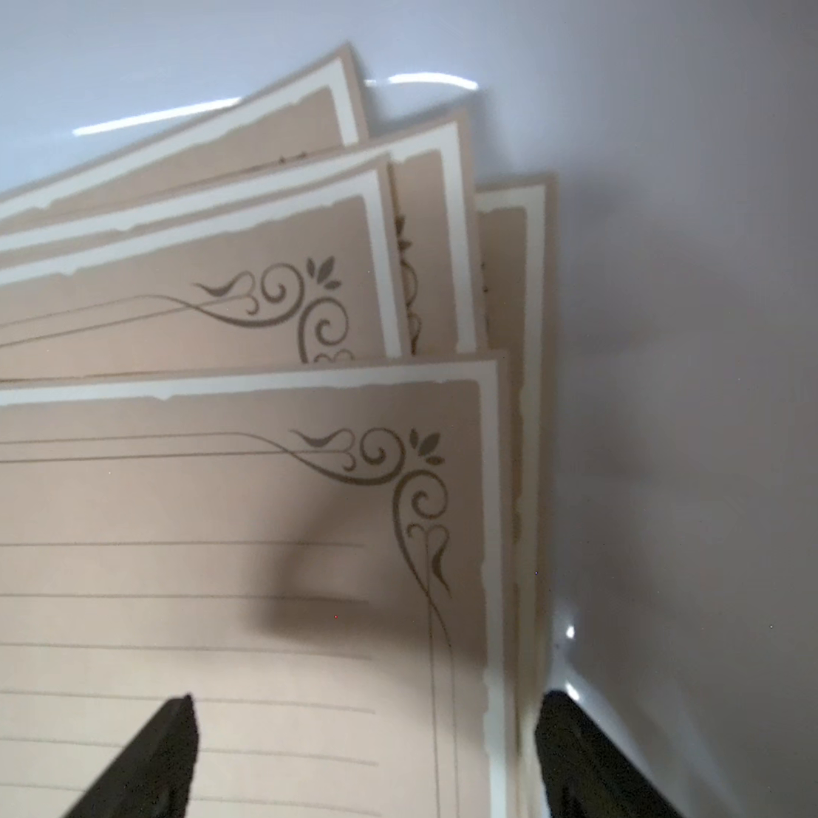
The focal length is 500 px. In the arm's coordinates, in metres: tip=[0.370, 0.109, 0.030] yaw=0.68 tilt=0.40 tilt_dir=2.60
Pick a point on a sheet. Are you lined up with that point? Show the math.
Sheet: at (258, 284)
Going straight down, the gripper lands at: (365, 683)
Offset right in the image ≈ -0.023 m
Offset up in the image ≈ 0.080 m
Image right, in the arm's axes = (cos(yaw), sin(yaw)) = (cos(0.68), sin(0.68)) = (0.778, 0.629)
Image up, in the arm's axes = (-sin(yaw), cos(yaw)) = (-0.629, 0.778)
Move = offset right * image right + offset up * image up = -0.023 * (0.778, 0.629) + 0.080 * (-0.629, 0.778) = (-0.068, 0.048) m
Target = tip + move = (0.370, 0.109) + (-0.068, 0.048) = (0.302, 0.157) m
Length of the move = sqrt((-0.068)^2 + 0.048^2) = 0.083 m
Lined up (within 0.02 m)? 0.083 >= 0.02, so no
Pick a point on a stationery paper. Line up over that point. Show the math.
Stationery paper: at (27, 561)
Going straight down, the gripper lands at: (365, 683)
Offset right in the image ≈ -0.081 m
Offset up in the image ≈ 0.022 m
Image right, in the arm's axes = (cos(yaw), sin(yaw)) = (cos(0.68), sin(0.68)) = (0.778, 0.629)
Image up, in the arm's axes = (-sin(yaw), cos(yaw)) = (-0.629, 0.778)
Move = offset right * image right + offset up * image up = -0.081 * (0.778, 0.629) + 0.022 * (-0.629, 0.778) = (-0.077, -0.034) m
Target = tip + move = (0.370, 0.109) + (-0.077, -0.034) = (0.293, 0.075) m
Length of the move = sqrt((-0.077)^2 + (-0.034)^2) = 0.084 m
Lined up before the move (within 0.02 m)? 0.084 >= 0.02, so no
